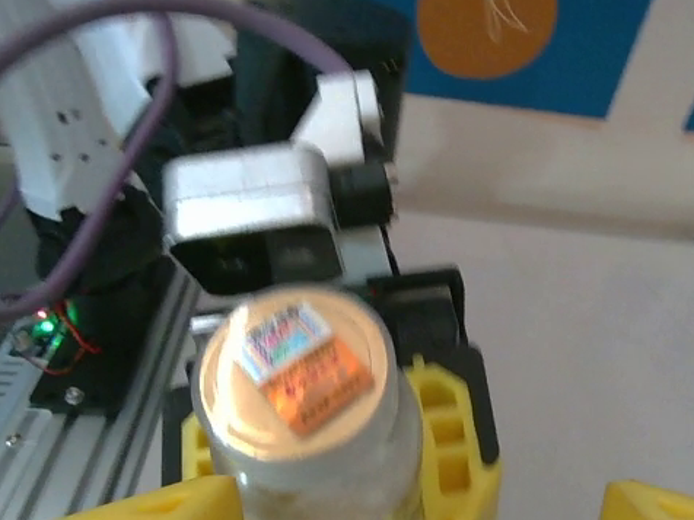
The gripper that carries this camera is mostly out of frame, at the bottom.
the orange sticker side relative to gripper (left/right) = left
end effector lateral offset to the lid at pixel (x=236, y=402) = left: 3 cm
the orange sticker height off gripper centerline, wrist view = up: 1 cm
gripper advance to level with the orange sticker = 2 cm
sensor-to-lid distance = 11 cm
